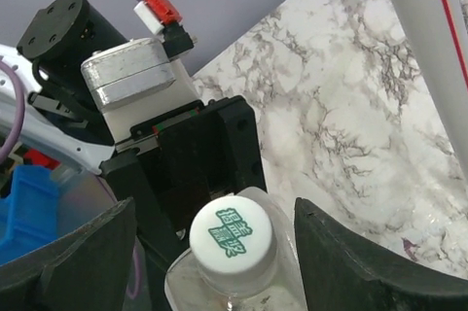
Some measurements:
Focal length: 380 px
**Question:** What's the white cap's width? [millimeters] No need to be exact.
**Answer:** Approximately 29 mm.

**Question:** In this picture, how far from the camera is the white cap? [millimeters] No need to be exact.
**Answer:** Looks like 129 mm.

